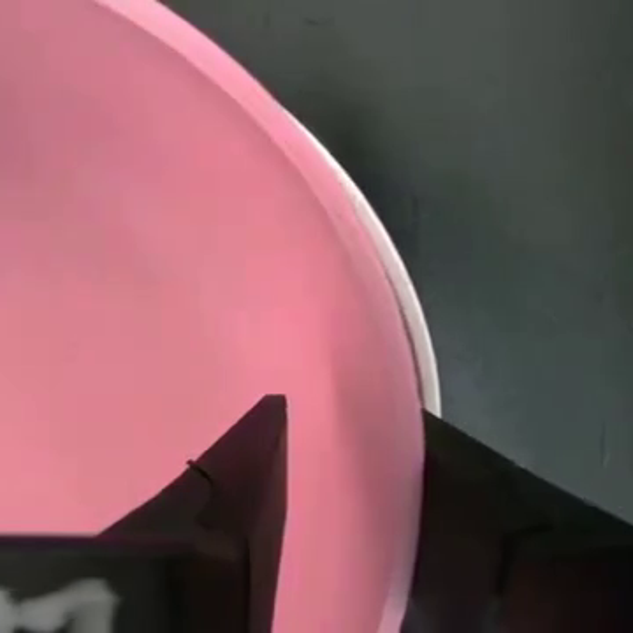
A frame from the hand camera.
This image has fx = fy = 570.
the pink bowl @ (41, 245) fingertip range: 0.102 m
